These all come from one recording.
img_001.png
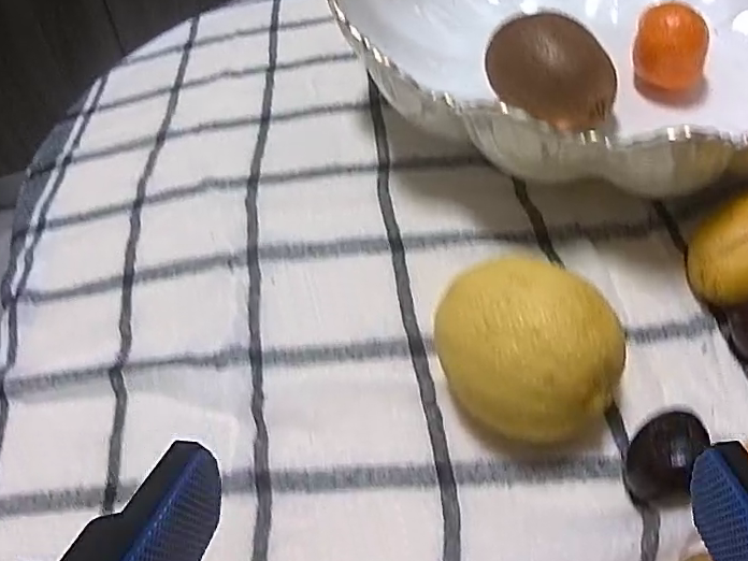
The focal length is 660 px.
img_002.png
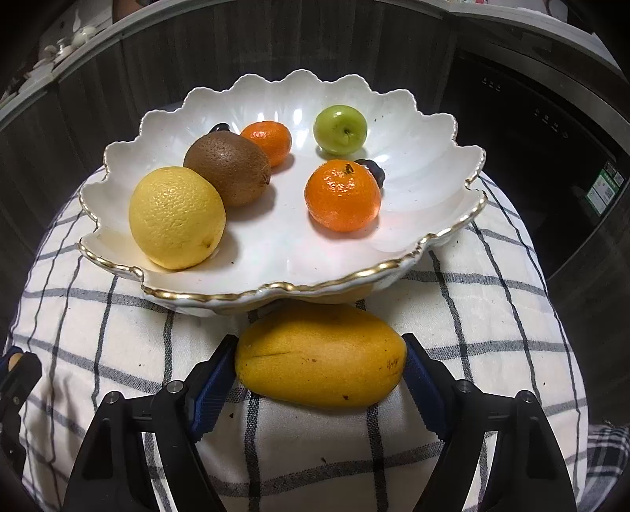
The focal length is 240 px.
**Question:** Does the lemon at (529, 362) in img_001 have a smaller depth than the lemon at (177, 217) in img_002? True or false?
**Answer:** False

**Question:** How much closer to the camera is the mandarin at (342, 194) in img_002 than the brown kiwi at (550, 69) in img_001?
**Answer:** 14.0 centimeters

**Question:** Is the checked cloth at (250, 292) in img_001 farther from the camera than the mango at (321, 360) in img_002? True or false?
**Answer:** True

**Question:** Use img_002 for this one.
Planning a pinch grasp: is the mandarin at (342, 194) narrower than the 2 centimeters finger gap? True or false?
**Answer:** False

